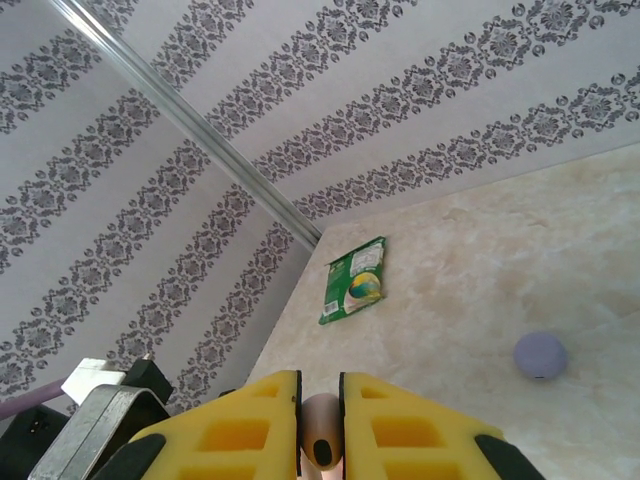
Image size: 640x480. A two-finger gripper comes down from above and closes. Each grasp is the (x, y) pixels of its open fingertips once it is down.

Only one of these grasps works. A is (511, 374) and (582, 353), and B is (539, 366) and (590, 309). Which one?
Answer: A

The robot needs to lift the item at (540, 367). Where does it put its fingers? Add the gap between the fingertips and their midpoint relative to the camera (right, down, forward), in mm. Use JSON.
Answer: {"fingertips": [[514, 376], [572, 340]], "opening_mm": 69, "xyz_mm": [232, 119, 406]}

